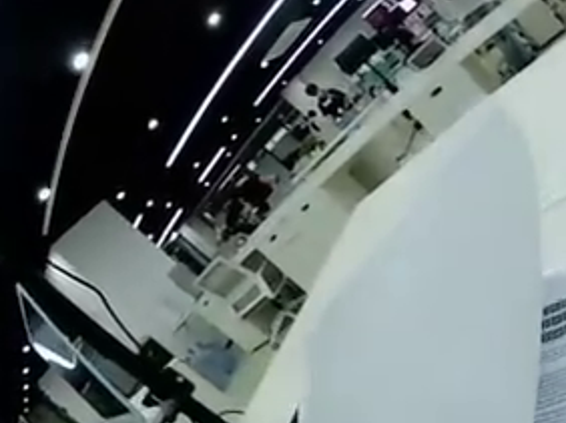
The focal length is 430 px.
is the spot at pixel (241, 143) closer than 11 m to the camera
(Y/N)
Y.
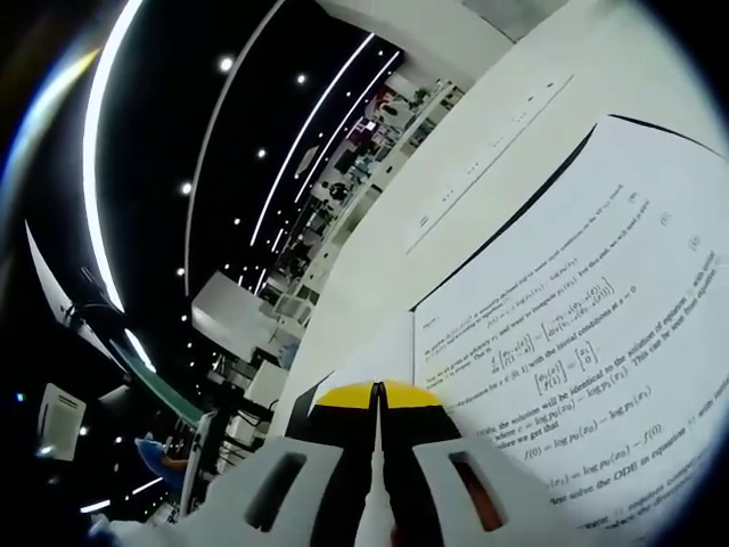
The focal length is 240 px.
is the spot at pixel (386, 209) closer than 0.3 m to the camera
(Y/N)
N.
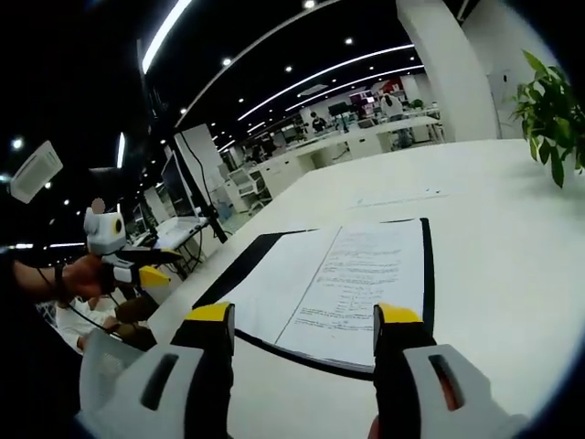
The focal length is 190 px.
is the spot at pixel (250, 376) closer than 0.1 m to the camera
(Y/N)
N.
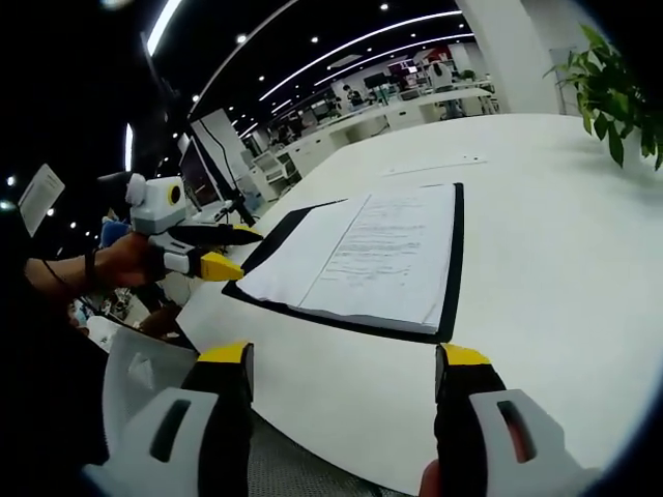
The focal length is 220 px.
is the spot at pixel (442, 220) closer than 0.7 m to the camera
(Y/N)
Y.
